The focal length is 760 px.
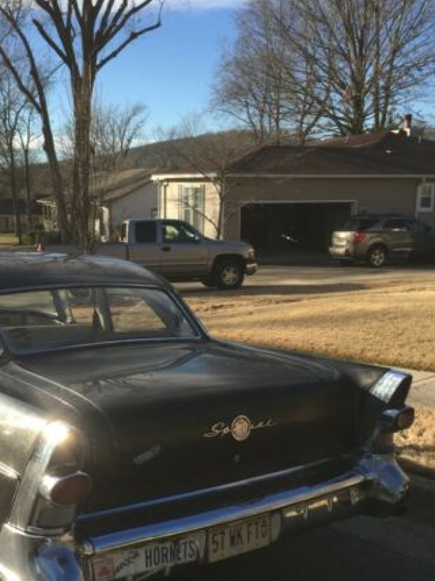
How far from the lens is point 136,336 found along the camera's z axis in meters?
4.29

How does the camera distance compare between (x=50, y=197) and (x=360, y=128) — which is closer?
(x=360, y=128)

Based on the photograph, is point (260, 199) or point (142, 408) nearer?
point (142, 408)

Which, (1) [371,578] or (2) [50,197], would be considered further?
(2) [50,197]

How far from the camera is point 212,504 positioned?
10.2ft

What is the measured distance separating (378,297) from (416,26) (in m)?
30.3

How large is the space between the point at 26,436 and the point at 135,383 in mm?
594

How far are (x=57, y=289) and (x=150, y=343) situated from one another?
0.60 metres

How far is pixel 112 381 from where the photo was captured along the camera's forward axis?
3.27 metres

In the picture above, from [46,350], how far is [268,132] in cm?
4434

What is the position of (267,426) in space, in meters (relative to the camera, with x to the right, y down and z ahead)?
(0.22, 0.60, 3.31)

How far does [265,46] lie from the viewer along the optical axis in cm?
4373

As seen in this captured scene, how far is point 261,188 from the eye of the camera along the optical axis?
2998 centimetres

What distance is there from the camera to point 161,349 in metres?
4.11

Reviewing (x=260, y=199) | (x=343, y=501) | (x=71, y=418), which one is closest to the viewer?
(x=71, y=418)

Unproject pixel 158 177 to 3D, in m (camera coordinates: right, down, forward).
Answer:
(-2.54, -4.81, 32.76)

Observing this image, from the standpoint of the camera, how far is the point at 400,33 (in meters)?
40.9

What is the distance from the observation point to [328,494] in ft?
11.2

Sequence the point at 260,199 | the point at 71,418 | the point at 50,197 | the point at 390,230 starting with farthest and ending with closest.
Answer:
the point at 50,197
the point at 260,199
the point at 390,230
the point at 71,418

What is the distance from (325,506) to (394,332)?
23.0 ft

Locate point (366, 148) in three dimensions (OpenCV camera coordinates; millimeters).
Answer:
(6551, -6215, 34429)

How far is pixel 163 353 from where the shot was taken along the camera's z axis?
3997 millimetres

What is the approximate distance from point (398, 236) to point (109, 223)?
2383 cm
